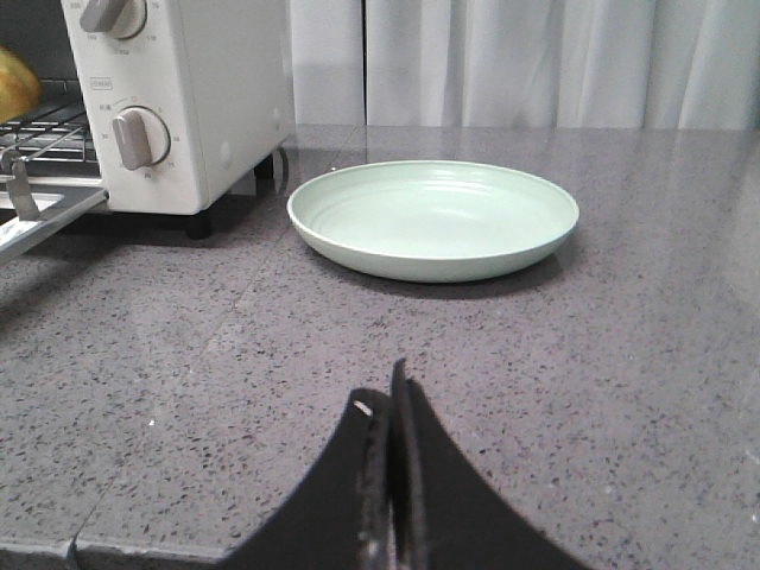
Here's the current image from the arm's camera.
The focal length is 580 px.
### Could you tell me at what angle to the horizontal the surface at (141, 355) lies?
0°

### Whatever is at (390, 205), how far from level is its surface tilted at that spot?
7°

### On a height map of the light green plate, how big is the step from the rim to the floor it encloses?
24 mm

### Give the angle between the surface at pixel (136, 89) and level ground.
89°

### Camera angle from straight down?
62°

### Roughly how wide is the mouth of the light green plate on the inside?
186 mm

